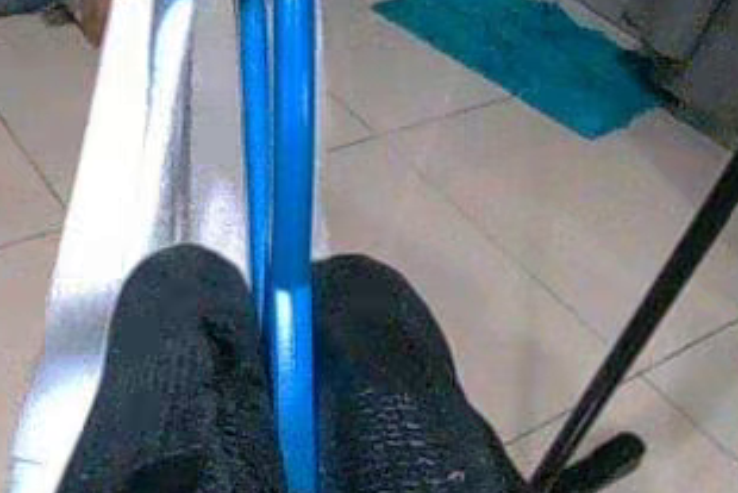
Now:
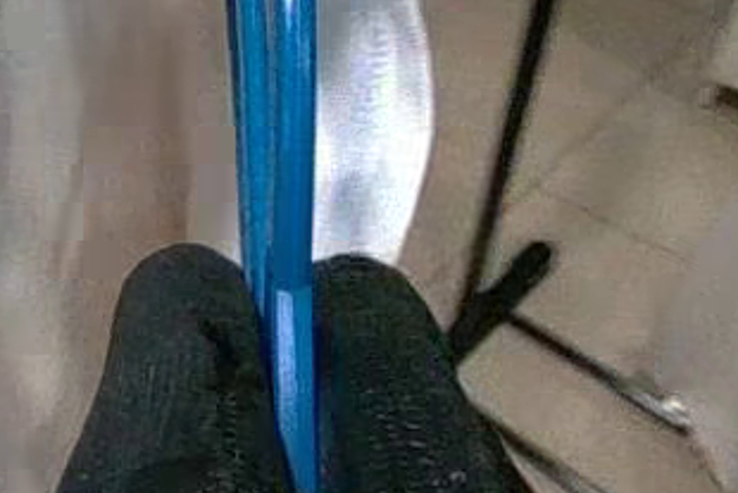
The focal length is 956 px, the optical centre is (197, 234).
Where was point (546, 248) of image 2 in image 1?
[635, 443]
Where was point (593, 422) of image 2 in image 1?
out of view
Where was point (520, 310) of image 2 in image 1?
out of view
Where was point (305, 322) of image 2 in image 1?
on the gripper
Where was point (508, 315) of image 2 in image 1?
out of view
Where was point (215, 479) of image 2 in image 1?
on the gripper
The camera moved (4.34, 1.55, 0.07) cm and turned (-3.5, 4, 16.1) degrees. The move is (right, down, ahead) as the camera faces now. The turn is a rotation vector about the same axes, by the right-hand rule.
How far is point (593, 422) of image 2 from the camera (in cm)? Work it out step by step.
In image 1: out of view, so can't triangulate
Estimated depth ~ 98.6 cm
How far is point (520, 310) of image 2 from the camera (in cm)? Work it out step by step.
In image 1: out of view, so can't triangulate
Estimated depth ~ 109.1 cm
